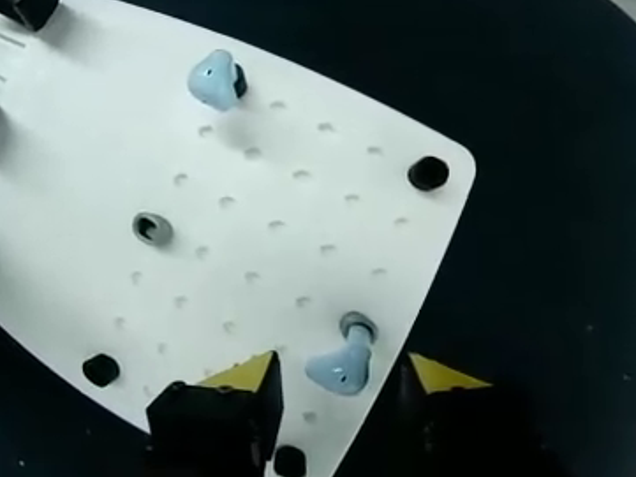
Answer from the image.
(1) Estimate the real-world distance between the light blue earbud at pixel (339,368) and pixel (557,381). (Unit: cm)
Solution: 12 cm
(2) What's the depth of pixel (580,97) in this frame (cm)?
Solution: 15 cm
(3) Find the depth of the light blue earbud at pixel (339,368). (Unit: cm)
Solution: 10 cm
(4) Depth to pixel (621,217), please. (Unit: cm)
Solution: 15 cm
